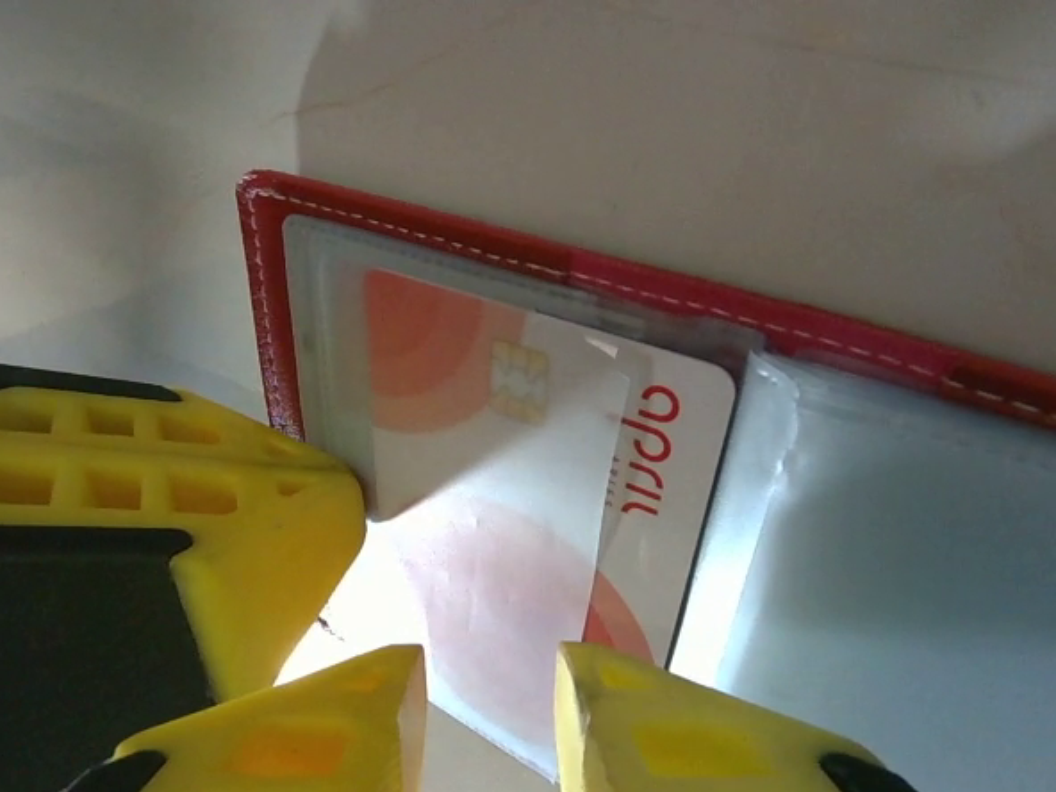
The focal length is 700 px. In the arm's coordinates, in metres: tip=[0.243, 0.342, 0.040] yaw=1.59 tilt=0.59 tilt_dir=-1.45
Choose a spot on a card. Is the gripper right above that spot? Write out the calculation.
Card: pixel (503, 464)
Where the gripper would land: (568, 587)
Offset right in the image ≈ -0.012 m
Offset up in the image ≈ 0.018 m
Image right, in the arm's axes = (cos(yaw), sin(yaw)) = (cos(1.59), sin(1.59)) = (-0.019, 1.000)
Image up, in the arm's axes = (-sin(yaw), cos(yaw)) = (-1.000, -0.019)
Move = offset right · image right + offset up · image up = -0.012 · (-0.019, 1.000) + 0.018 · (-1.000, -0.019) = (-0.018, -0.012) m
Goal = tip + move = (0.243, 0.342) + (-0.018, -0.012) = (0.225, 0.330) m
Distance to move = √((-0.018)² + (-0.012)²) = 0.022 m
Lined up (within 0.02 m)? 0.022 ≥ 0.02, so no
